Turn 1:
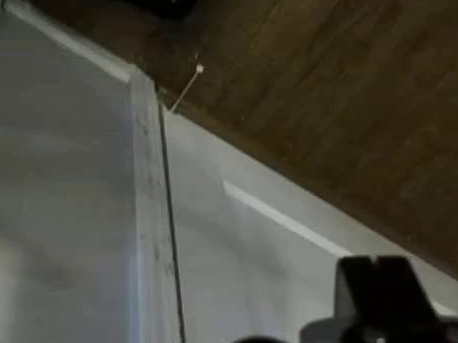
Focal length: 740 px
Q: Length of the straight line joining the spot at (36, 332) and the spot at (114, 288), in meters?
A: About 0.10 m.
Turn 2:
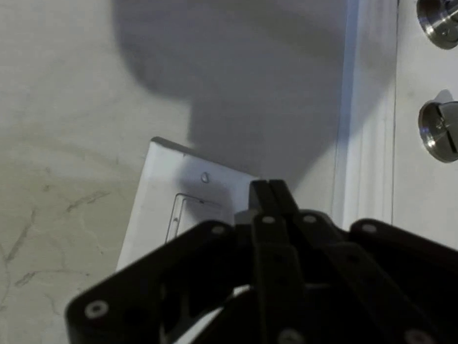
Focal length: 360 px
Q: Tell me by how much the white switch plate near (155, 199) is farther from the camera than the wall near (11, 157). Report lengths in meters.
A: About 0.03 m.
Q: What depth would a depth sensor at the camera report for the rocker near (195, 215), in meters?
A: About 0.23 m.
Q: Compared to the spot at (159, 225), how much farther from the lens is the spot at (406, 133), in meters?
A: About 0.14 m.
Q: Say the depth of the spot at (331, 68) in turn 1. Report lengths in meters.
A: About 1.23 m.
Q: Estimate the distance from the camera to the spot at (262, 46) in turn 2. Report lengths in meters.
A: About 0.29 m.
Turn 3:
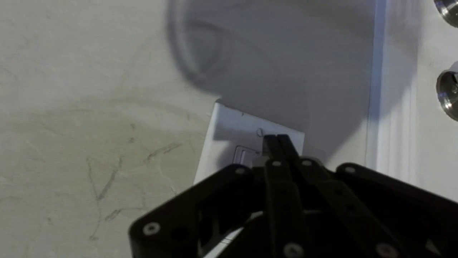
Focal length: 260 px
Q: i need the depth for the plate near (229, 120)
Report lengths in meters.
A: About 0.20 m.
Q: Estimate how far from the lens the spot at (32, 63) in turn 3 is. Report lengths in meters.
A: About 0.17 m.
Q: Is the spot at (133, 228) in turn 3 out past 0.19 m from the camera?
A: No.
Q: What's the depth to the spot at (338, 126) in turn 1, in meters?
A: About 1.27 m.
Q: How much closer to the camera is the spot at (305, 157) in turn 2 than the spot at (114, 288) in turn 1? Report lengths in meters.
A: 0.29 m.
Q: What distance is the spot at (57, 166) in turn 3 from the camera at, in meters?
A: About 0.16 m.
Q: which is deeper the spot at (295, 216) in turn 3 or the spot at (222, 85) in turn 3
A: The spot at (222, 85) in turn 3.
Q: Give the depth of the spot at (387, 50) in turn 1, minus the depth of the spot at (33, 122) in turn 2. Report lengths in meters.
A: 1.04 m.
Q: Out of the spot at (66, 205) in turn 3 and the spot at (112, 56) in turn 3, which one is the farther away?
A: The spot at (112, 56) in turn 3.
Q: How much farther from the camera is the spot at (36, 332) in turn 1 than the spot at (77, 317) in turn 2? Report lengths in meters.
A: 0.40 m.
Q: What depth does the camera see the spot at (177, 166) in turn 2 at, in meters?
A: About 0.23 m.
